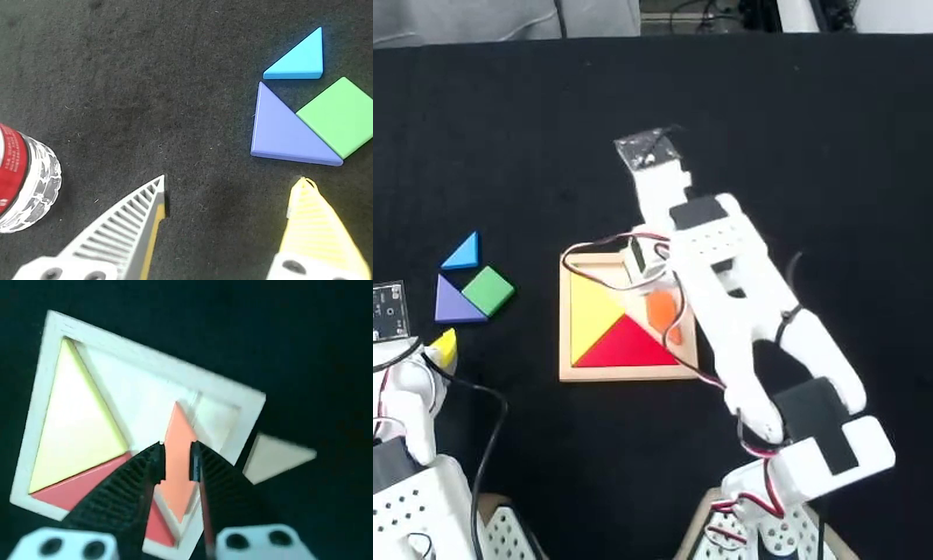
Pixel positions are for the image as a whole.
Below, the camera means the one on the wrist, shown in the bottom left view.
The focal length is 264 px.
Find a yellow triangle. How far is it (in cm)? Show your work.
Pixel: (76, 420)
Opposite edges: (45, 415), (120, 432)
Size in the image = √((120 − 45)² + (432 − 415)²) = 77 px
True size ≈ 4.2 cm
Distance = focal length × true size / size in the image = 264 × 4.2 / 77 = 14.4 cm
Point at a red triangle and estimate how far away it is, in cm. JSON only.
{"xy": [76, 490], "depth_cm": 15.9}
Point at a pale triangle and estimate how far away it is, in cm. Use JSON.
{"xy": [279, 455], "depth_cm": 14.8}
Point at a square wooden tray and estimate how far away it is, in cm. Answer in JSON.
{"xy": [49, 327], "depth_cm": 13.6}
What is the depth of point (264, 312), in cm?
13.6
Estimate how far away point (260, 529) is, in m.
0.077
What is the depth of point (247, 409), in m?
0.141
